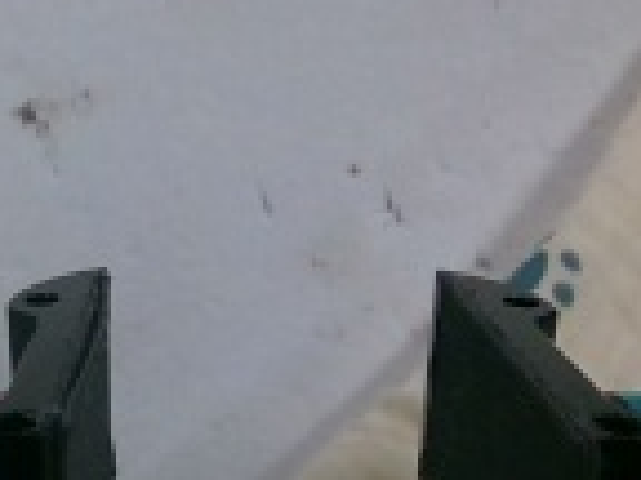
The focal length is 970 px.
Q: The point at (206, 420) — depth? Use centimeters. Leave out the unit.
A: 13.0
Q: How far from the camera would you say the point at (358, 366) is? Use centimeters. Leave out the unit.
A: 14.1
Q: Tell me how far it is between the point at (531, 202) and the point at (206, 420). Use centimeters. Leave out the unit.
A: 7.0
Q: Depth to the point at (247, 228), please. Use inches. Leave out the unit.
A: 5.9
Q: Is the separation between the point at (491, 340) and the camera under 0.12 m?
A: Yes.
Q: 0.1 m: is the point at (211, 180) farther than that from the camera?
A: Yes.
